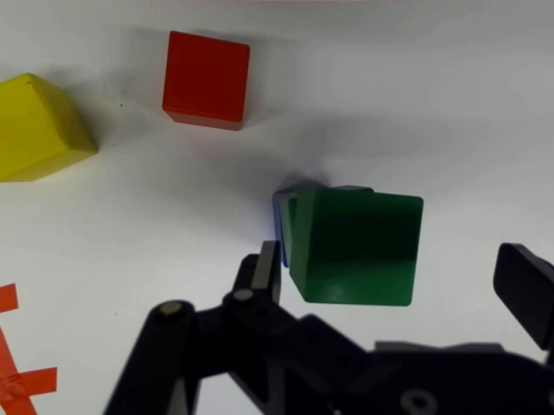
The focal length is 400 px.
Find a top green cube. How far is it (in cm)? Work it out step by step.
Pixel: (363, 239)
Edge pixels: (347, 303), (360, 191)
Size in the image = √((360 - 347)² + (303 - 191)²) = 113 px
True size ≈ 4.9 cm
Depth = focal length × true size / size in the image = 400 × 4.9 / 113 = 17.3 cm
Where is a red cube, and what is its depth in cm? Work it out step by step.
Pixel: (206, 78)
Edge pixels: (164, 76), (247, 86)
Size in the image = √((247 - 164)² + (86 - 76)²) = 84 px
True size ≈ 5.1 cm
Depth = focal length × true size / size in the image = 400 × 5.1 / 84 = 24.3 cm
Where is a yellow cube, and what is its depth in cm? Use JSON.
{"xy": [15, 127], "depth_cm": 23.2}
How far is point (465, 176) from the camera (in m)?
0.34
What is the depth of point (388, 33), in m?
0.32
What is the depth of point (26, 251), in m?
0.28
